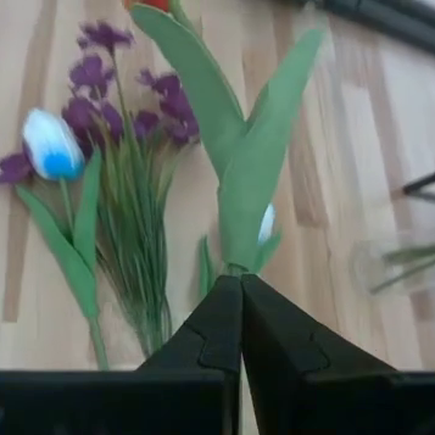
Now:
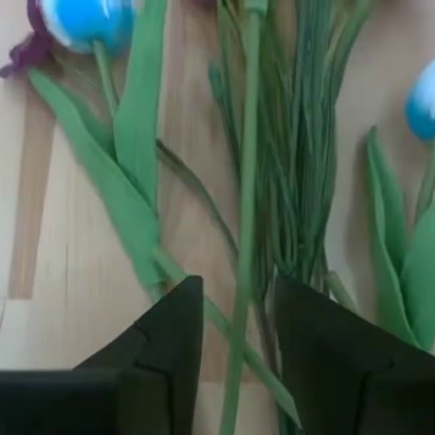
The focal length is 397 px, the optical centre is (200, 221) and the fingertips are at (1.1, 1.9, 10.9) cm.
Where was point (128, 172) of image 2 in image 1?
[81, 254]
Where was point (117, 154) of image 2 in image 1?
[74, 243]
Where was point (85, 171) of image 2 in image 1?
[49, 248]
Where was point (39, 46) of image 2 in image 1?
[24, 169]
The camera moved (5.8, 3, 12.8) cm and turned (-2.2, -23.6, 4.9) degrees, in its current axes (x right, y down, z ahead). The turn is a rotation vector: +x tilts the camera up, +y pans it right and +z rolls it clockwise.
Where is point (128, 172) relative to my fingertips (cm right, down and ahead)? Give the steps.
Match in image 1: (81, 254)
Lens distortion: small
With the camera's turn undone = (81, 254) rotated by (2.2, 23.6, -4.9) degrees = (251, 240)
Parallax in x = 251 - 128 = 123 px
Pixels from centre = 251 - 200 = 51 px
Depth = (focal length * move right - pixels from centre * move ahead) / parallax = (397 * 5.8 - 51 * 12.8) / 123 = (2302.6 - 652.8) / 123 = 1649.8 / 123 = 13.4 cm
Right of the camera = (x - centre x) * depth / focal length = (128 - 200) * 13.4 / 397 = -2.4 cm
Down from the camera = (y - centre y) * depth / focal length = (172 - 221) * 13.4 / 397 = -1.7 cm
From the fingertips = (right, down, depth) - fingertips = (-2.4, -1.7, 13.4) - (1.1, 1.9, 10.9) = (-3.5, -3.6, 2.5) cm
Between the fingers? no
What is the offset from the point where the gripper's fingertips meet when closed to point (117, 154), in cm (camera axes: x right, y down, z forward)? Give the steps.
Match in image 1: (74, 243)
Lens distortion: small
With the camera's turn undone = (74, 243) rotated by (2.2, 23.6, -4.9) degrees = (243, 230)
Parallax in x = 243 - 117 = 126 px
Pixels from centre = 243 - 200 = 43 px
Depth = (focal length * move right - pixels from centre * move ahead) / parallax = (397 * 5.8 - 43 * 12.8) / 126 = (2302.6 - 550.4) / 126 = 1752.2 / 126 = 13.9 cm
Right of the camera = (x - centre x) * depth / focal length = (117 - 200) * 13.9 / 397 = -2.9 cm
Down from the camera = (y - centre y) * depth / focal length = (154 - 221) * 13.9 / 397 = -2.3 cm
From the fingertips = (right, down, depth) - fingertips = (-2.9, -2.3, 13.9) - (1.1, 1.9, 10.9) = (-4.0, -4.2, 3.0) cm
Between the fingers? no
